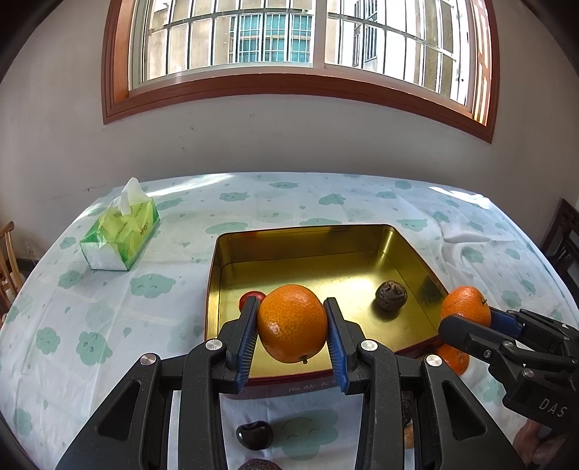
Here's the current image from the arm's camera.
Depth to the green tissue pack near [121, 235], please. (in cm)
The depth is 25.0 cm.
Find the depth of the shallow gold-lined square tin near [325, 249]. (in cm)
Close to 30.3 cm.
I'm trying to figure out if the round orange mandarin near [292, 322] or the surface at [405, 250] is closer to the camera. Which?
The round orange mandarin near [292, 322], I think.
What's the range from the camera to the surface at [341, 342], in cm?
I'd say 8.2 cm.
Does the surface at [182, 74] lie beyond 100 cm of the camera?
No
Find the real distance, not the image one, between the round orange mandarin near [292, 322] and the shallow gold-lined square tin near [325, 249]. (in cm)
Roughly 21.5 cm.
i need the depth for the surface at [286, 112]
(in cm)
The camera is 57.6 cm from the surface at [286, 112].
